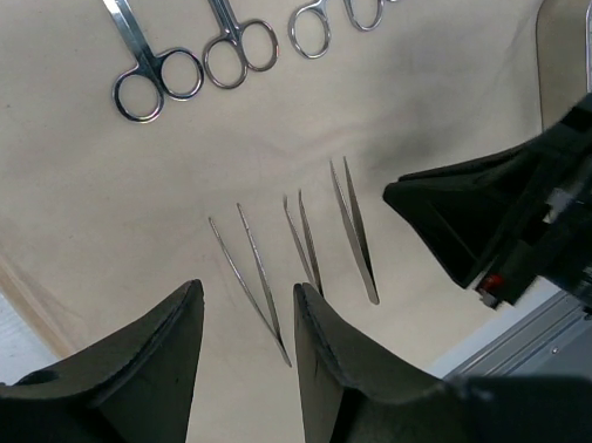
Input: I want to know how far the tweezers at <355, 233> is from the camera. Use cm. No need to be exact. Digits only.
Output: 35
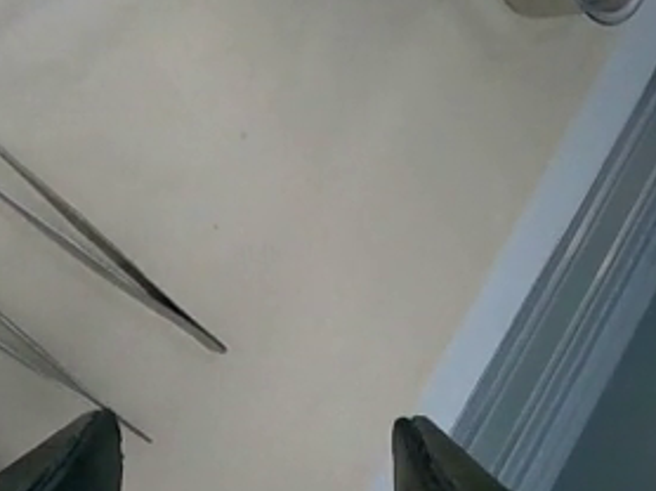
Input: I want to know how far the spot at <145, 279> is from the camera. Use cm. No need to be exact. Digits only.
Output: 34
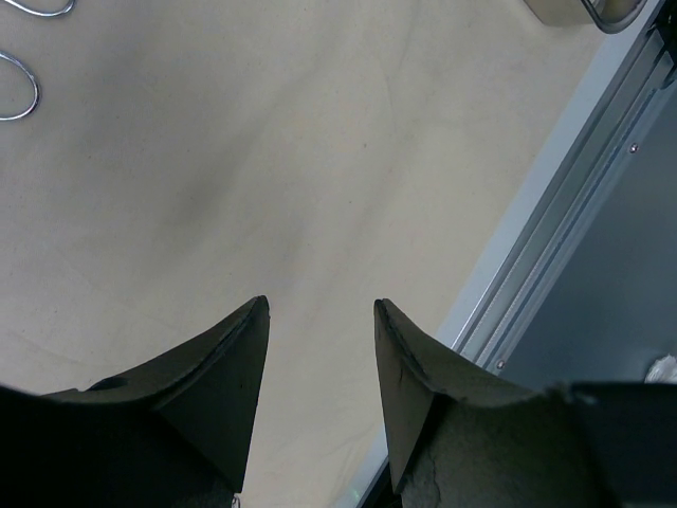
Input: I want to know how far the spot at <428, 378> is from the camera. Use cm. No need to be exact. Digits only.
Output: 8
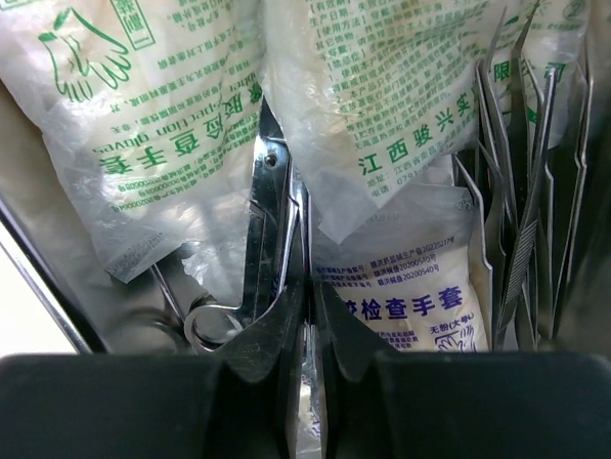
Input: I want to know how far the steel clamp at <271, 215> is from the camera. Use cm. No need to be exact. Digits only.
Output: 13
